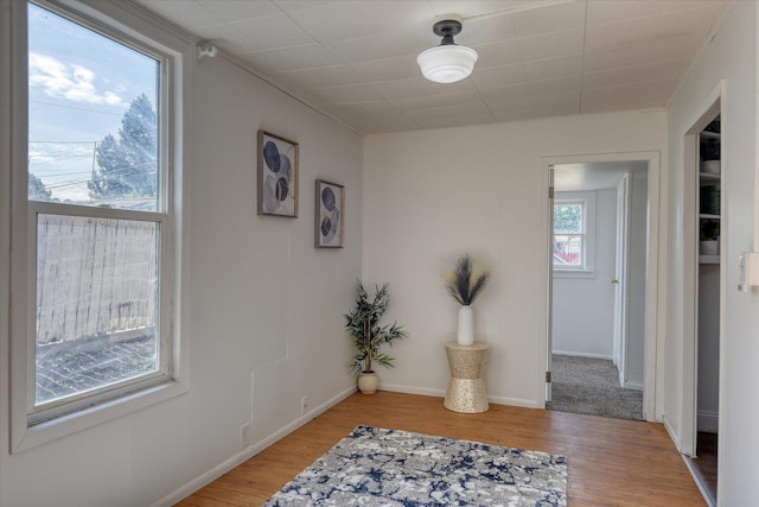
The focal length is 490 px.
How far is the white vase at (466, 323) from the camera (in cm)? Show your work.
Edges: (465, 305), (465, 345)
Physical size ≈ 32.3 cm
Size in pixels = 345 − 305 = 40 px
Depth = focal length × physical size / size in pixels = 490 × 32.3 / 40 = 395.7 cm
